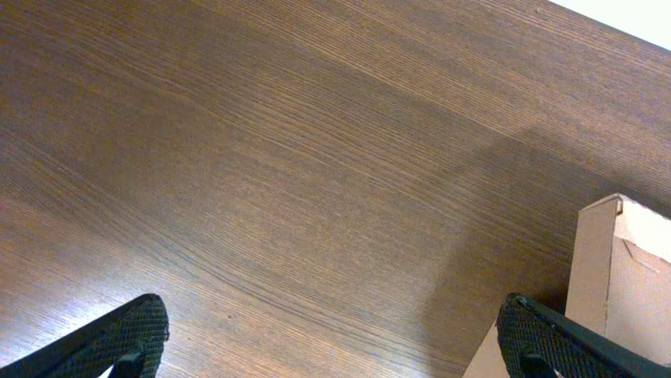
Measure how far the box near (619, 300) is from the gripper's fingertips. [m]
About 0.316m straight-line.

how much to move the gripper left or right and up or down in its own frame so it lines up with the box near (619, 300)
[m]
You'd move 0.242m right and 0.140m down.

